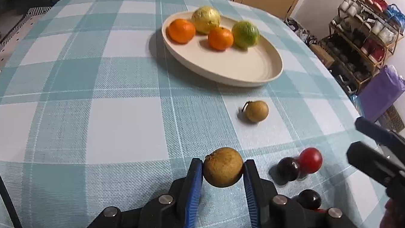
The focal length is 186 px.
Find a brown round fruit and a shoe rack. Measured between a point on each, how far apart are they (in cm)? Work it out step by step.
Brown round fruit: pixel (223, 171), depth ~ 11.4 cm
Shoe rack: pixel (366, 48), depth ~ 116.7 cm
Difference in the image plane ~ 139.1 cm
Depth difference = 116.7 - 11.4 = 105.3 cm
Straight-line distance = sqrt(difference in the image plane**2 + depth difference**2) = sqrt(139.1**2 + 105.3**2) = 174.5 cm
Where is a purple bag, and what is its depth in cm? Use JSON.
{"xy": [381, 90], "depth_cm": 105.8}
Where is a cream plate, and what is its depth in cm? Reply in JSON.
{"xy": [243, 66], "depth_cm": 27.7}
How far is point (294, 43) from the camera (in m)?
0.461
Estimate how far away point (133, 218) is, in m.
0.068
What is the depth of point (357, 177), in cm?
22.5
